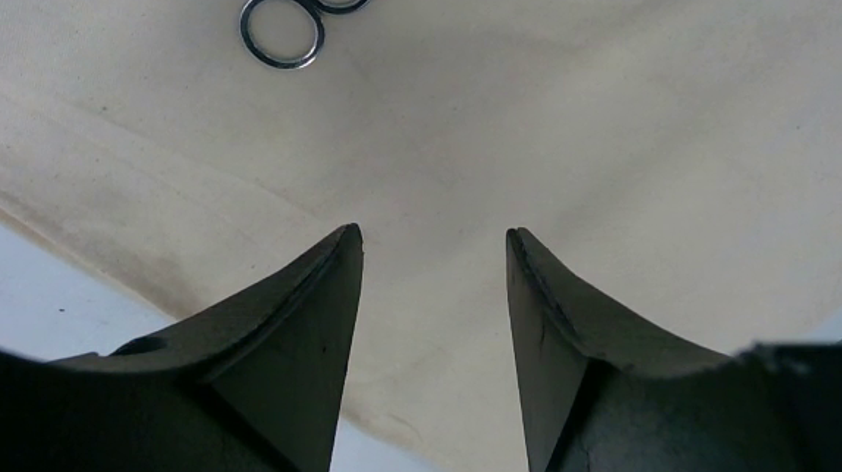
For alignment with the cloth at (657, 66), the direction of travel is right.
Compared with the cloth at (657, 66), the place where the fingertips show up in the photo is lower.
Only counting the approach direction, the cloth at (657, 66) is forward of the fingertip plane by 0.101 meters.
